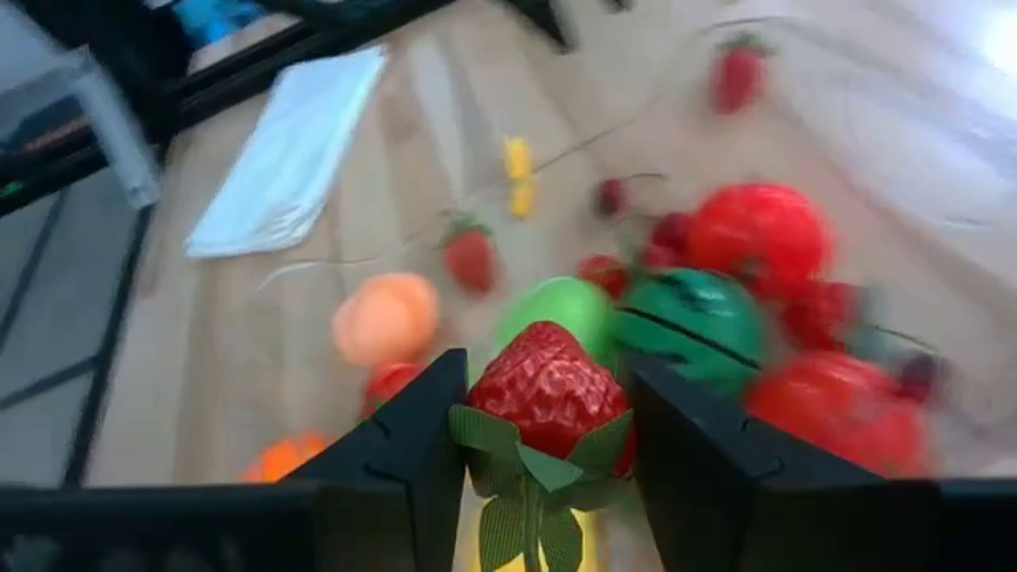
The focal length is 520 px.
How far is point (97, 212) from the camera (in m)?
0.526
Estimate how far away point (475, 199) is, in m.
0.354
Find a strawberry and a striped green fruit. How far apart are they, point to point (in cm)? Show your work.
Strawberry: pixel (549, 390), depth ≈ 8.6 cm
Striped green fruit: pixel (695, 324), depth ≈ 19.1 cm
Offset across the image ≈ 6.3 cm
Depth offset = 19.1 - 8.6 = 10.5 cm
Distance = √(offset across the image² + depth offset²) = √(6.3² + 10.5²) = 12.2 cm
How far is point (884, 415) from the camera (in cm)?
16.2
